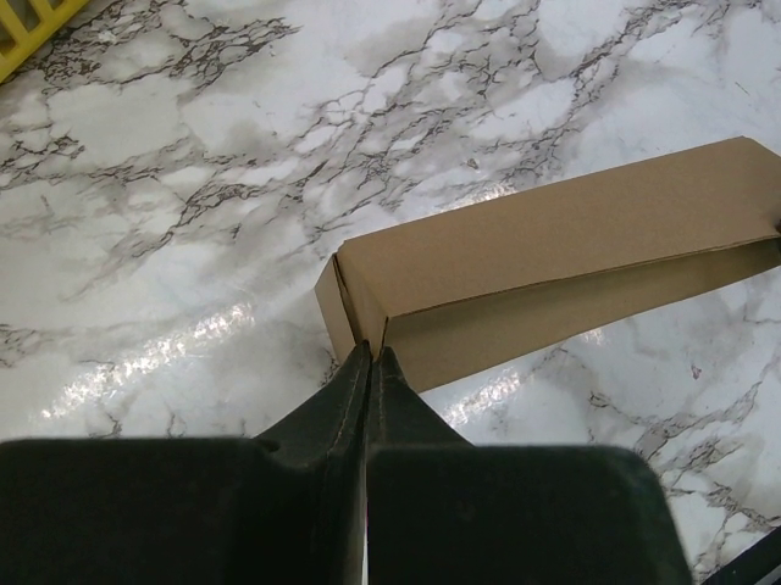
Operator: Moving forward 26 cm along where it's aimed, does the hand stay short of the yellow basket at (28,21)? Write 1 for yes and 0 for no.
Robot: 0
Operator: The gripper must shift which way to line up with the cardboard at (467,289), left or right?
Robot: Right
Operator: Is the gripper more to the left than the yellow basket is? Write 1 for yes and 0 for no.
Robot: 0
